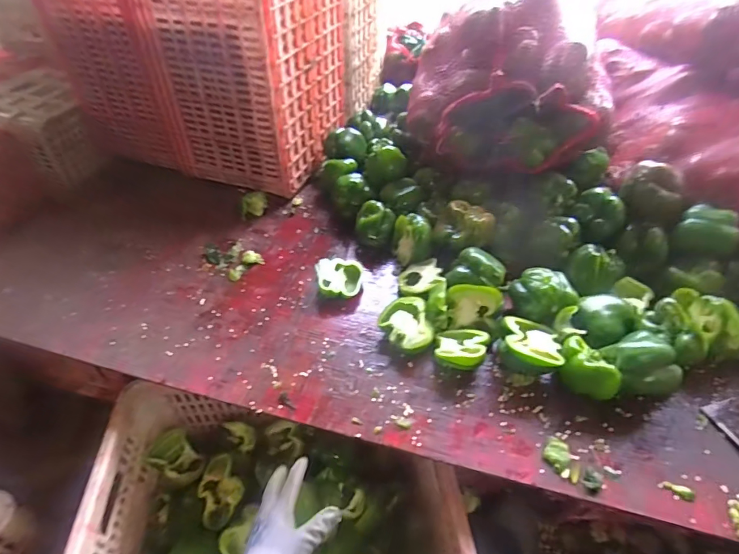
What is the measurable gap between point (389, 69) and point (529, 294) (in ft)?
3.692

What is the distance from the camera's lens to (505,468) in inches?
21.34

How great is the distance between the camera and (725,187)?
2.529 feet

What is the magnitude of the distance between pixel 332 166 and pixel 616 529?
90.8cm

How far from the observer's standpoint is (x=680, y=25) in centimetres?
95.6

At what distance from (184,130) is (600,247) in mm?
938

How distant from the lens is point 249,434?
2.411ft

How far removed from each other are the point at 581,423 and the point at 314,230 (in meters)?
0.590

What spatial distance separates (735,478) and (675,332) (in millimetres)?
187

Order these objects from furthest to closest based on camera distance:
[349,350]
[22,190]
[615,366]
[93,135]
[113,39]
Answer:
[93,135] → [22,190] → [113,39] → [349,350] → [615,366]

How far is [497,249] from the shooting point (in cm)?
81.2

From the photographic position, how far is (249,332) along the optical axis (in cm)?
67.8

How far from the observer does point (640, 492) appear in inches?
20.94

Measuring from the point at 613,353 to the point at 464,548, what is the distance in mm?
326

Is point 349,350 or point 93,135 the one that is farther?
point 93,135

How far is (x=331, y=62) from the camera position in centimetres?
104.3

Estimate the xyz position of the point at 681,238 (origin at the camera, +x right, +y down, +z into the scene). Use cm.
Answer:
(52.4, -6.5, 74.8)

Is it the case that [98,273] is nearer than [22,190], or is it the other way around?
[98,273]

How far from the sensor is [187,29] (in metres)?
0.820

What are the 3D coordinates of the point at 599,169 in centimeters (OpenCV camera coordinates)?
(45.0, -21.3, 86.1)

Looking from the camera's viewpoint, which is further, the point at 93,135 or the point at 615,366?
the point at 93,135

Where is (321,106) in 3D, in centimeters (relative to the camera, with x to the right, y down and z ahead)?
(-12.4, -42.8, 104.2)

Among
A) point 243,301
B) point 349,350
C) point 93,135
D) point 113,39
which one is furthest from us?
point 93,135
